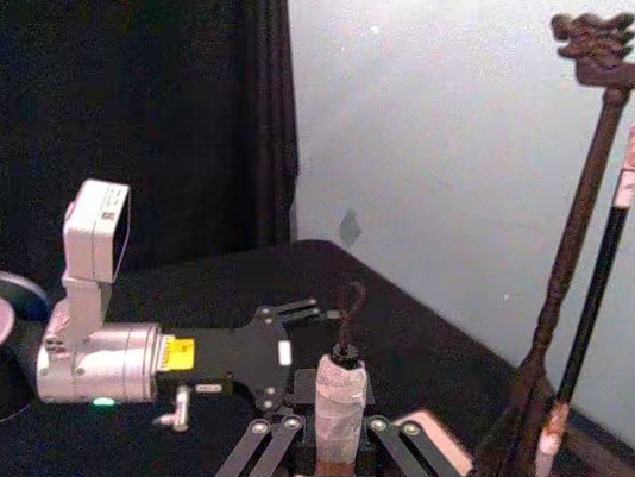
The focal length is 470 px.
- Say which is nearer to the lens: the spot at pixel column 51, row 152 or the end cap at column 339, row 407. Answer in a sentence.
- Pretty sure it's the end cap at column 339, row 407.
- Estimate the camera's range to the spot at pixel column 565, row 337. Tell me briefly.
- Around 49.6 cm.
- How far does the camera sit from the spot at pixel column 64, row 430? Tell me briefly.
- Somewhere near 45.2 cm.
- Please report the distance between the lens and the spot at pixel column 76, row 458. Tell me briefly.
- About 42.2 cm.
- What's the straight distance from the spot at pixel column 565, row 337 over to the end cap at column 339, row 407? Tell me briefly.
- Roughly 45.8 cm in a straight line.
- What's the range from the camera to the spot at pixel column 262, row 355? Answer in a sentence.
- I'd say 34.8 cm.
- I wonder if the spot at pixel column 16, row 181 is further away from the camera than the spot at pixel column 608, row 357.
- Yes
